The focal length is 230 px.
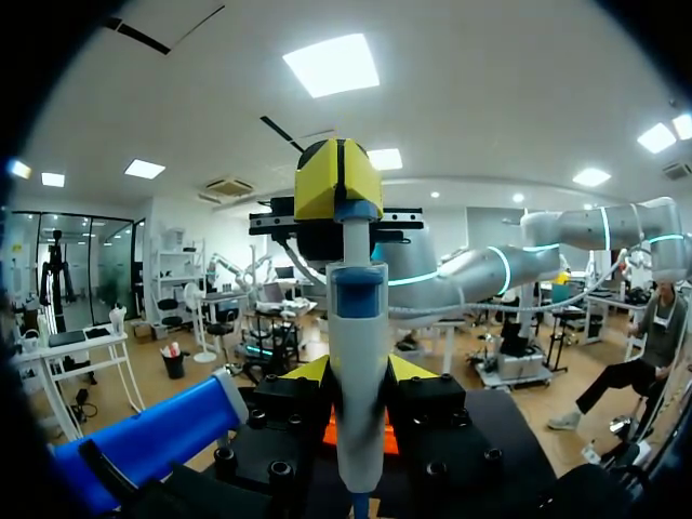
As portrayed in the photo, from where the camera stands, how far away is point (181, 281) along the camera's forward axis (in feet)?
11.94

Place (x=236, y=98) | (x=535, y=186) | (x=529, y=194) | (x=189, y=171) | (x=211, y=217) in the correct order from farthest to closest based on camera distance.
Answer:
(x=211, y=217) → (x=529, y=194) → (x=535, y=186) → (x=189, y=171) → (x=236, y=98)

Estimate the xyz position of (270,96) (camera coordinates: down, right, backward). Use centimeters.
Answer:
(-152.3, -75.0, -147.2)

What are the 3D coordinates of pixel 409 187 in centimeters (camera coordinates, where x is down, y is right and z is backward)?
(-147.9, 93.0, -381.7)

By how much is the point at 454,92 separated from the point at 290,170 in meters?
2.57

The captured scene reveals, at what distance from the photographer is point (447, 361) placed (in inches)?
64.96

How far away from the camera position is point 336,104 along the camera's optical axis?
1715 mm

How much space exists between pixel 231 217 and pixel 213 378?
19.656ft

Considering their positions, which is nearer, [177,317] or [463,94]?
[463,94]

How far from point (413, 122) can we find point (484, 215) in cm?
364.7

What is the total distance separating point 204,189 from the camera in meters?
3.40

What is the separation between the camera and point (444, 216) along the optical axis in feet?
16.21

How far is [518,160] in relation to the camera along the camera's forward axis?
240.0 cm

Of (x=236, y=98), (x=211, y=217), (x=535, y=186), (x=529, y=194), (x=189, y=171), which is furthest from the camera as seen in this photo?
(x=211, y=217)

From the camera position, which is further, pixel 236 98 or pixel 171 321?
pixel 171 321

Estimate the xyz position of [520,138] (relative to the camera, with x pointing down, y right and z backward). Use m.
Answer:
(-1.569, 1.945, -1.864)

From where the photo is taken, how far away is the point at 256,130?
1.97 metres

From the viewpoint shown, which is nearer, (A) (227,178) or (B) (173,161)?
(B) (173,161)

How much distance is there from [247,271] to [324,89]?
2.56 meters

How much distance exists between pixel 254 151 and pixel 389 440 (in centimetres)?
311.4

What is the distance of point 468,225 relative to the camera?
4827 mm

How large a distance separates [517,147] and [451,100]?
129.3cm

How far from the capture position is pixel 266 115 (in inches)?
68.32
